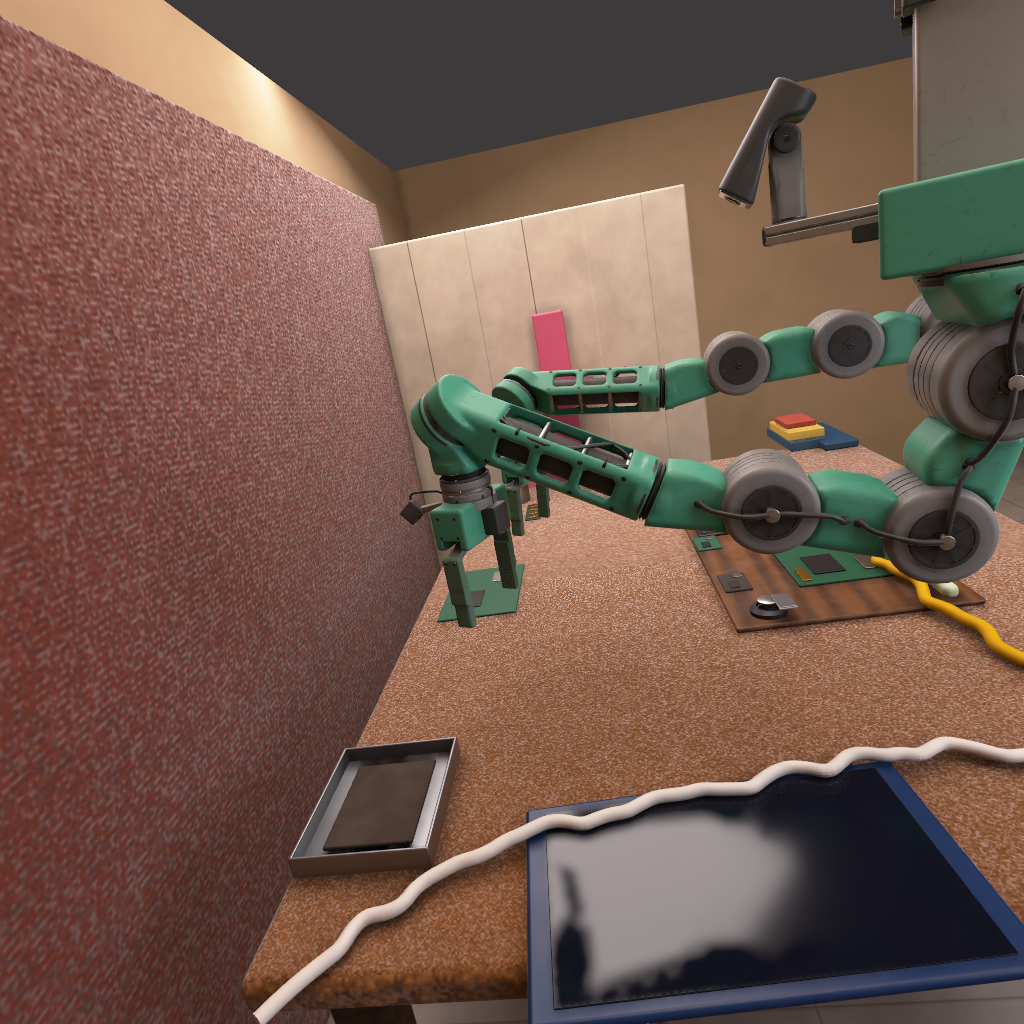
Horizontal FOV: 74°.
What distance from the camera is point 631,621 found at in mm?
1332

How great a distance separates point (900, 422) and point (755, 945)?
12.453 ft

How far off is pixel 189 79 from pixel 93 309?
0.933 metres

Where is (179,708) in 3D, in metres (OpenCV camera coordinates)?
(-0.551, 0.325, 1.114)

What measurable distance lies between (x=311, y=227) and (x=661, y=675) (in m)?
1.682

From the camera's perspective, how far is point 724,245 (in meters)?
3.571

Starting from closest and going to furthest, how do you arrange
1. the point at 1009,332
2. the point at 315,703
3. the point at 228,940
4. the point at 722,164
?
1. the point at 1009,332
2. the point at 228,940
3. the point at 315,703
4. the point at 722,164

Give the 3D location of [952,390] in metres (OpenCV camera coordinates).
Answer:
(0.414, -0.114, 0.632)

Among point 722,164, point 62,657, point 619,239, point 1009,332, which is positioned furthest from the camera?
point 722,164

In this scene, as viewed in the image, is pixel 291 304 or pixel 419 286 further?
pixel 419 286

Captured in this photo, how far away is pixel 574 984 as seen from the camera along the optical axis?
2.065 feet

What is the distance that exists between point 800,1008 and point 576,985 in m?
0.984

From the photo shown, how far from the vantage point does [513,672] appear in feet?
4.018

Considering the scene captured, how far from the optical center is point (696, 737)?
95.9 centimetres

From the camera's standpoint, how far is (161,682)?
108.0 cm

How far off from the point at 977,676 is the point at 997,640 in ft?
0.265

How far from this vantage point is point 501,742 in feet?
3.380

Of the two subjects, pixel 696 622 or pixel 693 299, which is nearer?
pixel 696 622

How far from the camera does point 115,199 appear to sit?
1144 millimetres

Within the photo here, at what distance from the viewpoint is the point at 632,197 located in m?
2.444

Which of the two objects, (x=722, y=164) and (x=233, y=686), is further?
(x=722, y=164)

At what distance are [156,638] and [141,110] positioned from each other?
97.6cm

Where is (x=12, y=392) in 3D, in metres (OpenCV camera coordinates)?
(-0.653, -0.156, 0.880)
